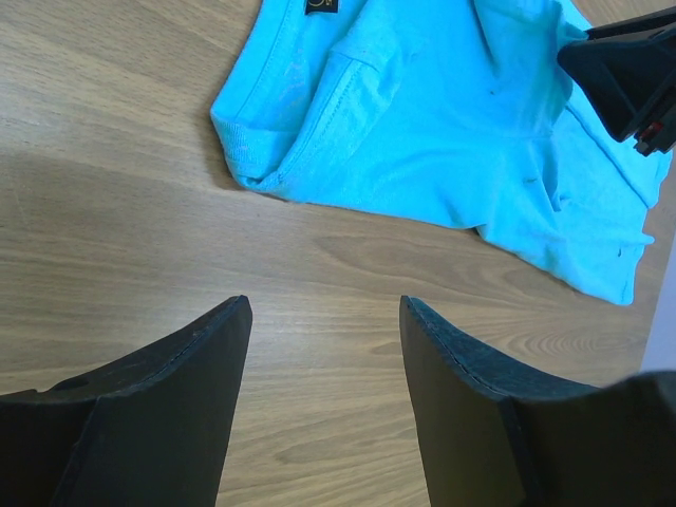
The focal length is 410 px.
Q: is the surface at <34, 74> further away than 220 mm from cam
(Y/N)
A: N
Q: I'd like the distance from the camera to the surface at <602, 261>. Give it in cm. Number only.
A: 51.3
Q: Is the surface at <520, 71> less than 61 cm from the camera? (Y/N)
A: Y
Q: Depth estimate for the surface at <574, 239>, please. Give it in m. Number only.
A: 0.449
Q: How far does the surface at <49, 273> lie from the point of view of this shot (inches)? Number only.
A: 6.5
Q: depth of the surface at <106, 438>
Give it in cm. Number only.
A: 5.8
